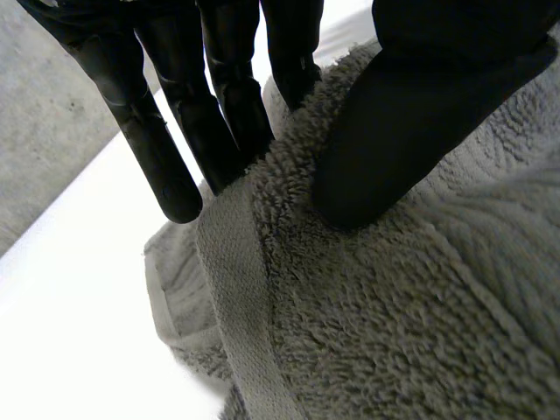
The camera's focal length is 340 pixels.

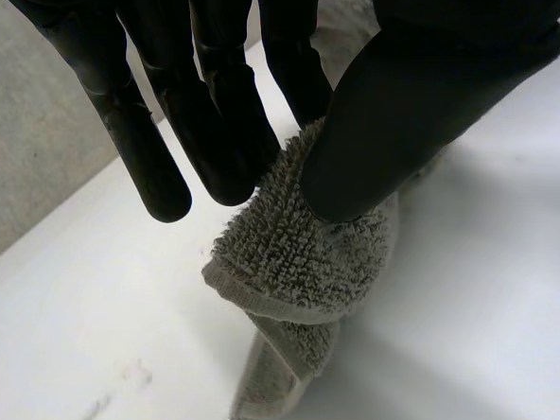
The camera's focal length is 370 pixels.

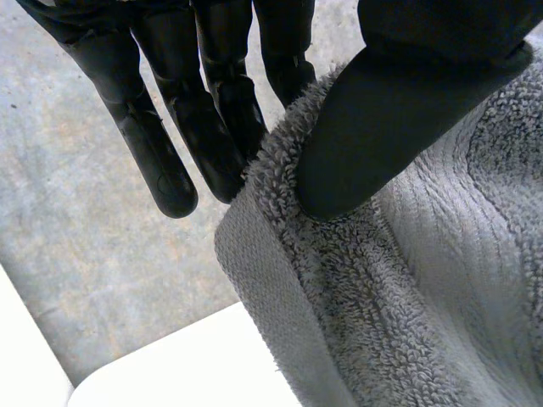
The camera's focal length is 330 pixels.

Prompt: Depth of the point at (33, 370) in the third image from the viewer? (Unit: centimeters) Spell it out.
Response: fifty-one centimetres

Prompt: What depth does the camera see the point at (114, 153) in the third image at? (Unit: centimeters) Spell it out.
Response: fifty-eight centimetres

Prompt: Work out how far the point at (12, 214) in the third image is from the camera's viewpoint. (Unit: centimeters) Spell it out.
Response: fifty-five centimetres

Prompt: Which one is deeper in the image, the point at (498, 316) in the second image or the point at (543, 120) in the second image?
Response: the point at (543, 120) in the second image

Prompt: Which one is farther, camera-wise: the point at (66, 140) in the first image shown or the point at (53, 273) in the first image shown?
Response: the point at (66, 140) in the first image shown

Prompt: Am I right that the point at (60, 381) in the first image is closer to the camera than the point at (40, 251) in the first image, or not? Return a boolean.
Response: true

